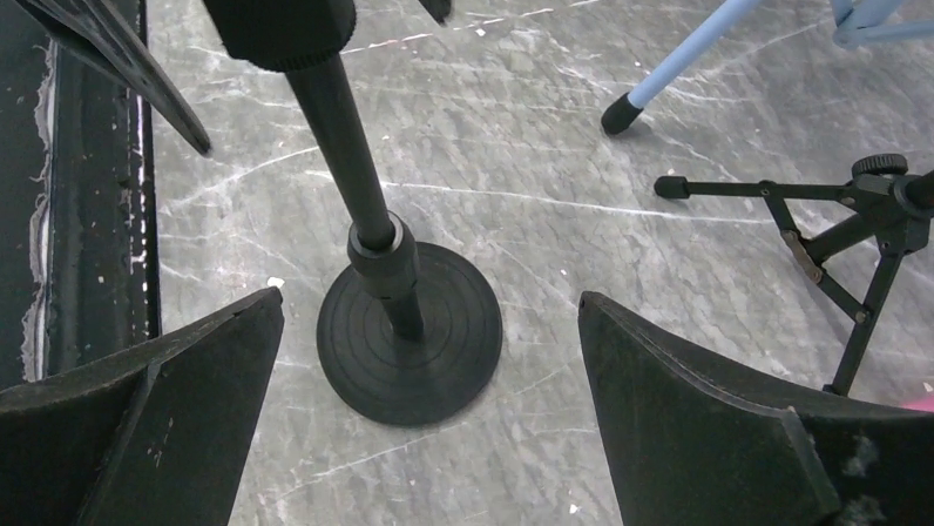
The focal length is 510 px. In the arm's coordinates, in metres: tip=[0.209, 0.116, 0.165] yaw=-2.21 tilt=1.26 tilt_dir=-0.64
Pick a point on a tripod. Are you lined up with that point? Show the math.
Tripod: at (887, 196)
Spot straight below the gripper: (438, 375)
Gap right in the image ~ 0.215 m
Gap up in the image ~ 0.073 m
Image right, in the arm's axes = (cos(yaw), sin(yaw)) = (cos(-2.21), sin(-2.21)) = (-0.597, -0.803)
Image up, in the arm's axes = (-sin(yaw), cos(yaw)) = (0.803, -0.597)
Move = gap right * image right + gap up * image up = 0.215 * (-0.597, -0.803) + 0.073 * (0.803, -0.597) = (-0.070, -0.216) m
Goal = tip + move = (0.209, 0.116) + (-0.070, -0.216) = (0.139, -0.100) m
Length of the move = sqrt((-0.070)**2 + (-0.216)**2) = 0.227 m
Lined up (within 0.02 m)? 0.227 >= 0.02, so no
